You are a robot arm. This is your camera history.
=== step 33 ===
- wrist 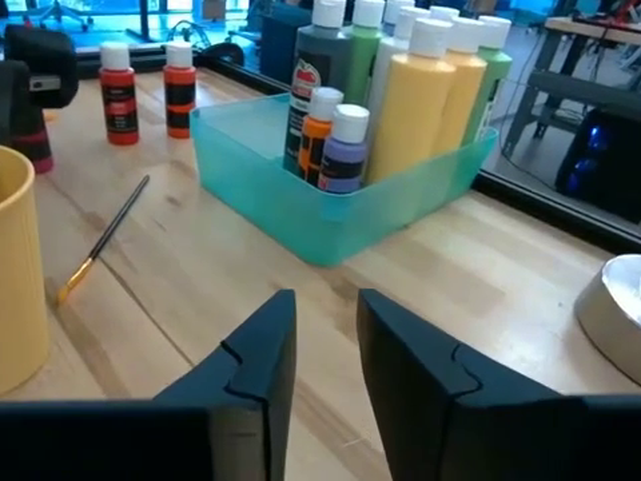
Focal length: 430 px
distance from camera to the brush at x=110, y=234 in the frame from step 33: 321 mm
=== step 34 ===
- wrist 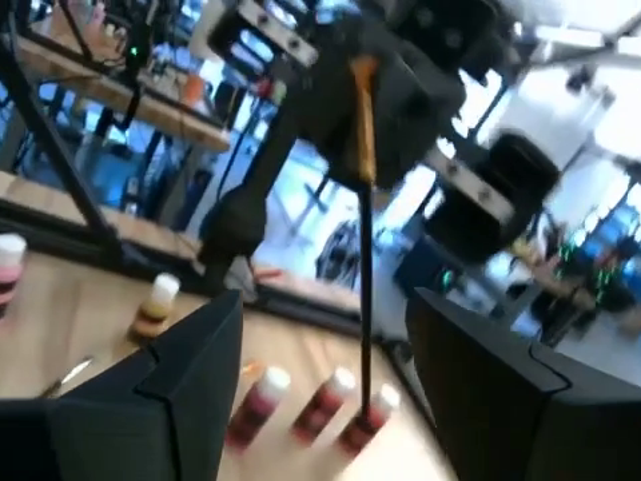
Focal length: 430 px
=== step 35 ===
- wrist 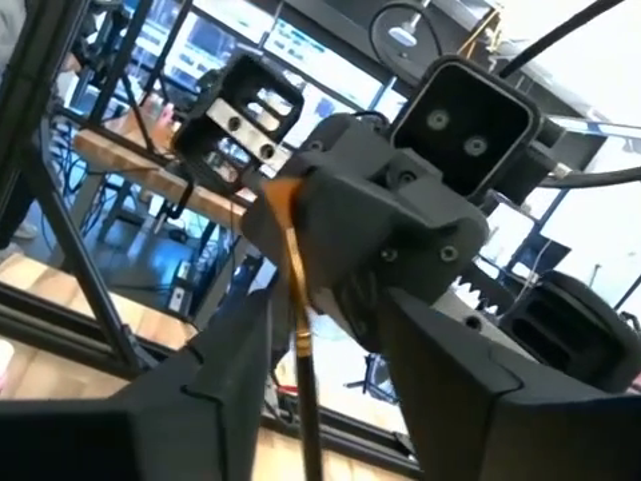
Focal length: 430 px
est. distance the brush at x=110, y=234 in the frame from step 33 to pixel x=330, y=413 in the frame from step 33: 213 mm
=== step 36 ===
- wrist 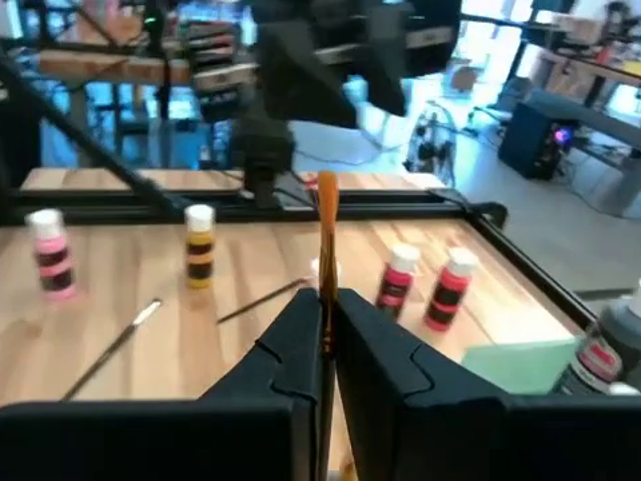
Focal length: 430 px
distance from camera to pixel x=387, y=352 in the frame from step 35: 105 mm
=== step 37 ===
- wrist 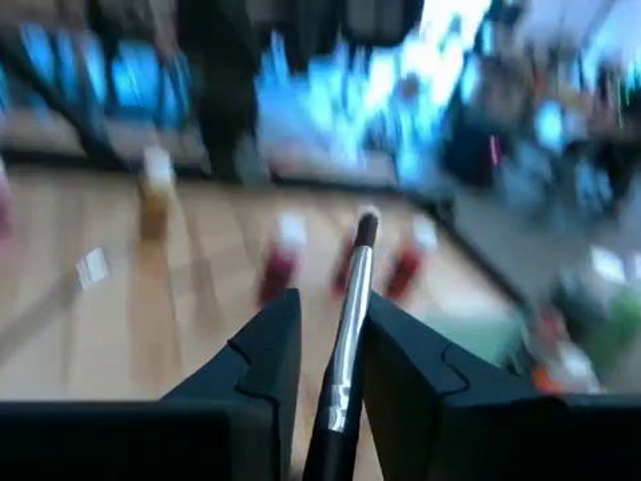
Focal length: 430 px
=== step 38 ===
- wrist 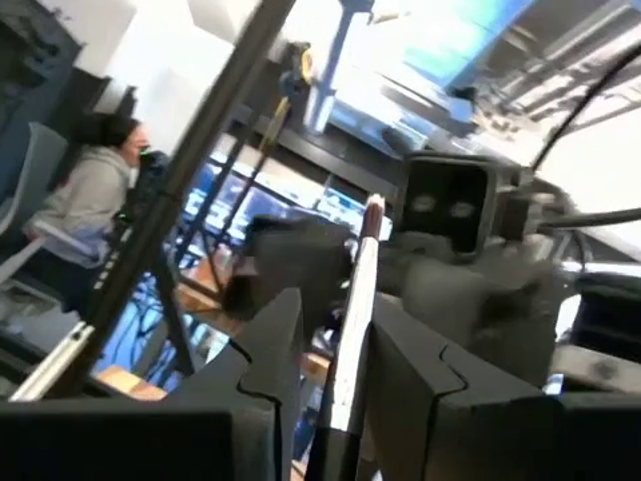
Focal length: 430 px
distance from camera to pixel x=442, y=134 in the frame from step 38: 3304 mm
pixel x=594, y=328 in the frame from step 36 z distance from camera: 383 mm
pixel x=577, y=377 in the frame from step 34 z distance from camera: 67 mm
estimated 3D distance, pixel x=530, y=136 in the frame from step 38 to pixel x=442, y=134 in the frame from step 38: 593 mm
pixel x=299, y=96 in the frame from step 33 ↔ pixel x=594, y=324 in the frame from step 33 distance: 295 mm
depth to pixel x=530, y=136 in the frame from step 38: 3074 mm
